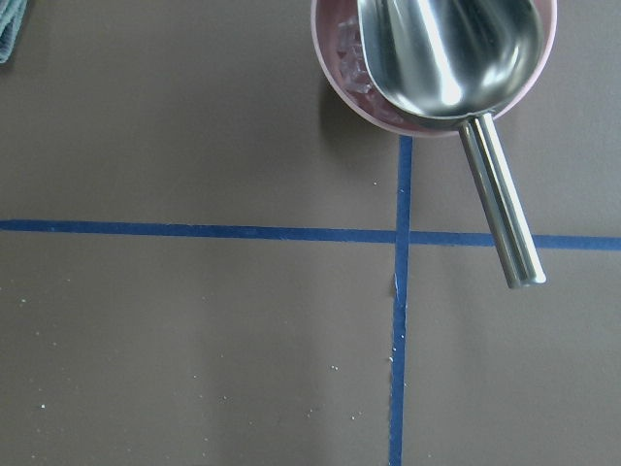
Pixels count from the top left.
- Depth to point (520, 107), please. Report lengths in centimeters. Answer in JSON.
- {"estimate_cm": 34.0}
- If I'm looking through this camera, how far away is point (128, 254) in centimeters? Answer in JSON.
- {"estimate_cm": 36.9}
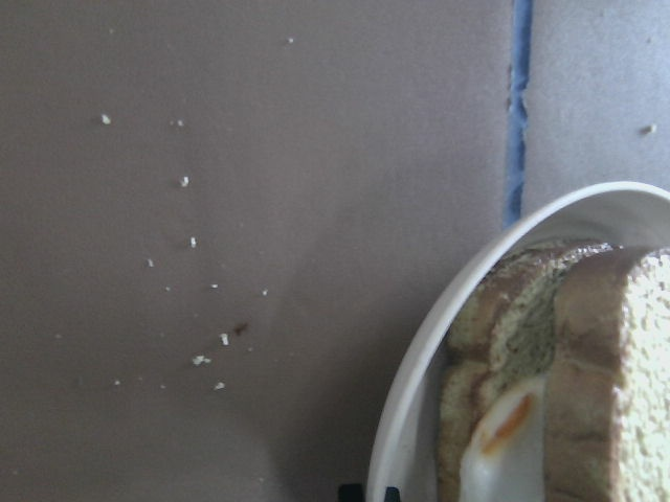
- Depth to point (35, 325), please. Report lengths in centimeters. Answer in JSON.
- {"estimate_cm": 14.7}
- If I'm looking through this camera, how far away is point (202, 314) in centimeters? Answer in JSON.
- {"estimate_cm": 16.8}
